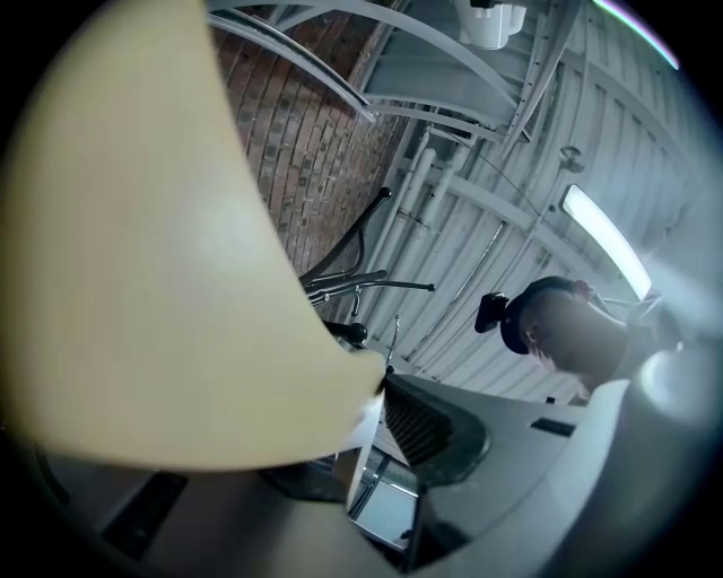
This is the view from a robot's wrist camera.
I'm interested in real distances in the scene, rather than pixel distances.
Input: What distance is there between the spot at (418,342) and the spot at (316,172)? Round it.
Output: 191 centimetres.
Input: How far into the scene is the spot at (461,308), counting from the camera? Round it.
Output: 156 centimetres.
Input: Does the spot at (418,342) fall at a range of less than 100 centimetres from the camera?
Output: No.
